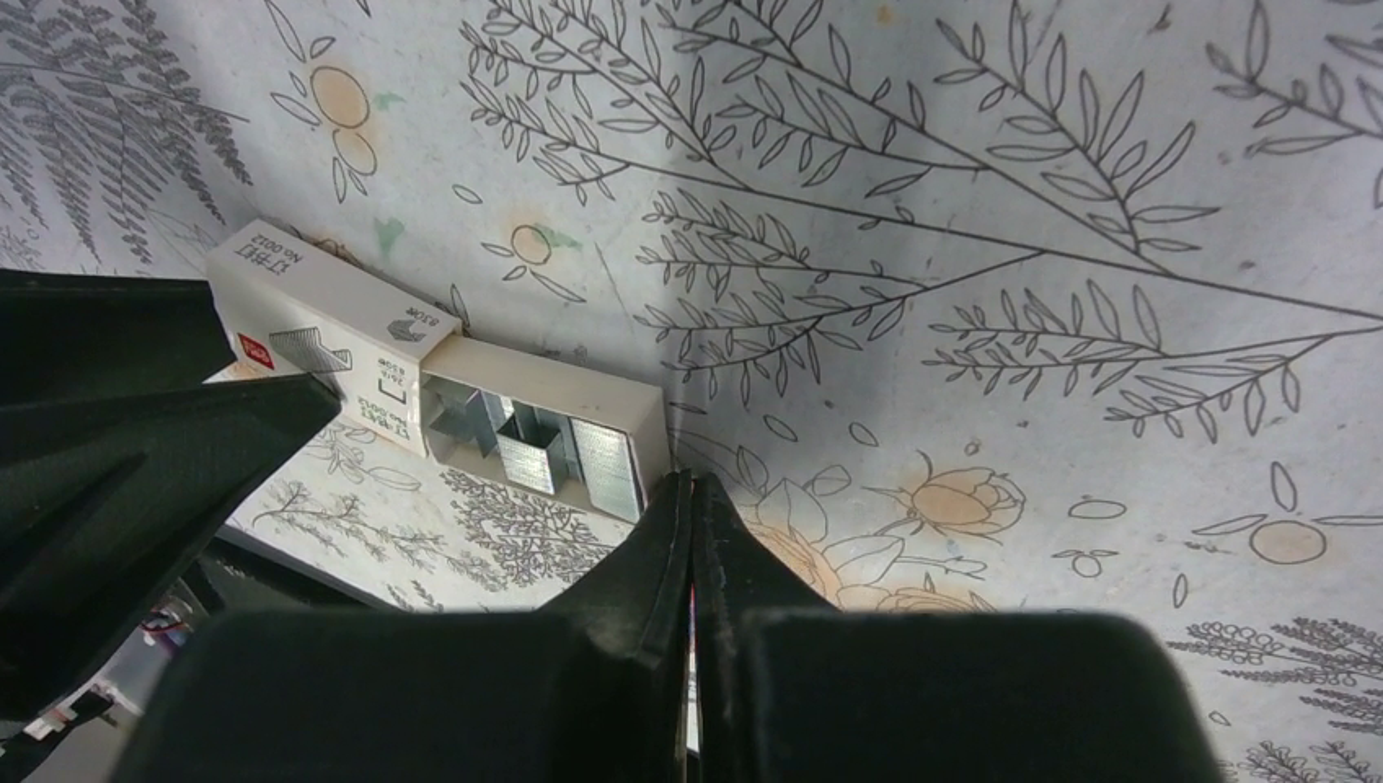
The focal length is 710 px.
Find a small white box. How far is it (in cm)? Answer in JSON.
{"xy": [318, 318], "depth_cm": 14.2}
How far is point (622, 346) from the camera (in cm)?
13.7
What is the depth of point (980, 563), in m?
0.13
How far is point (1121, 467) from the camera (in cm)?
11.0
